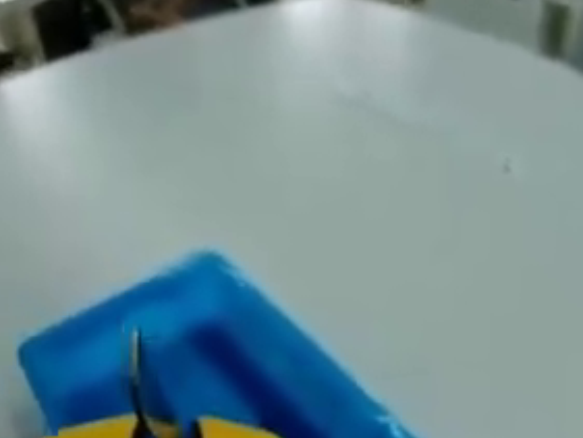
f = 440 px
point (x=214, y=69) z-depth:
0.604 metres
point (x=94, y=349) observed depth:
0.212 metres
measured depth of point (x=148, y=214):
0.347 metres
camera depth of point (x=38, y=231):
0.321 metres
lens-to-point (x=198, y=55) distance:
0.660 metres
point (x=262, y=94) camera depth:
0.540 metres
